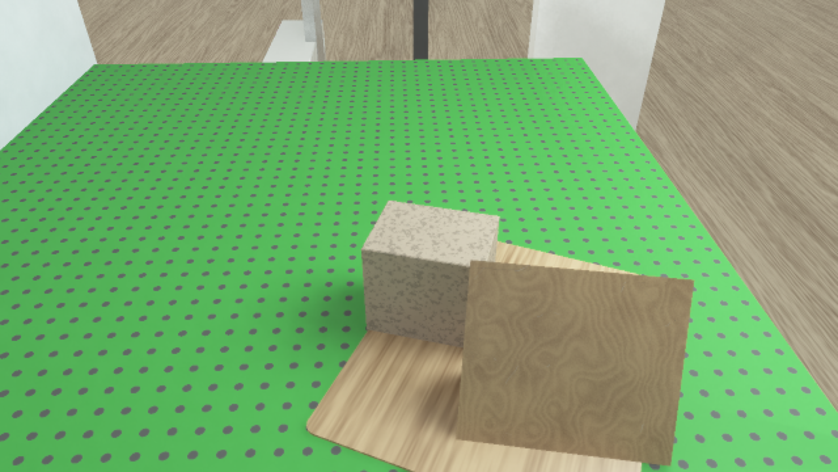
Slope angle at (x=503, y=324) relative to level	61 degrees
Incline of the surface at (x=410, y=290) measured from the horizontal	90 degrees
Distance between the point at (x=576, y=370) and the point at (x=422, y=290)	13.1 cm
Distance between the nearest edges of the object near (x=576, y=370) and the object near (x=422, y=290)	2.3 cm
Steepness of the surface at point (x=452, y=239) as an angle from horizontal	0 degrees
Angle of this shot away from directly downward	54 degrees
